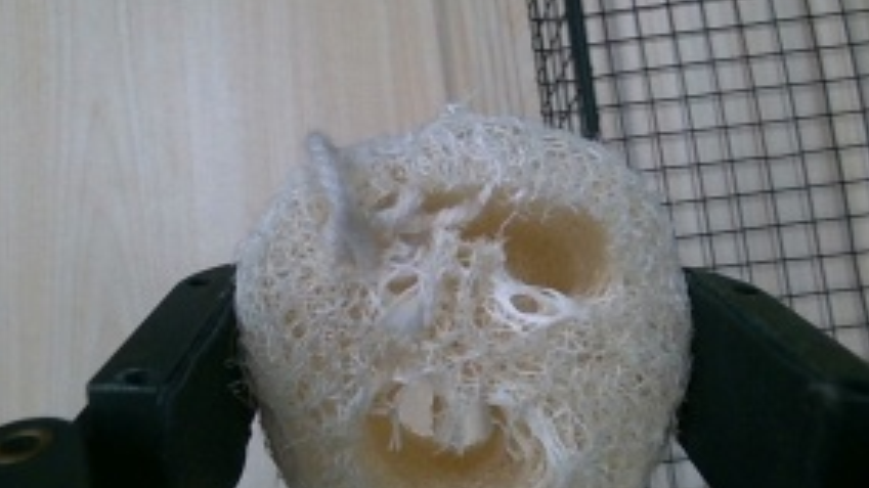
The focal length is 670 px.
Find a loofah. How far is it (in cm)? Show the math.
Location: (465, 305)
Edges: (253, 385), (685, 307)
Span in the image = sqrt((685 - 253)^2 + (385 - 307)^2) = 439 px
Actual span ≈ 5.4 cm
Depth = focal length * actual span / span in the image = 670 * 5.4 / 439 = 8.2 cm
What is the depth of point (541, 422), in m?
0.078
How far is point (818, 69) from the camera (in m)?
0.251
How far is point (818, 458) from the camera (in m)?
0.066
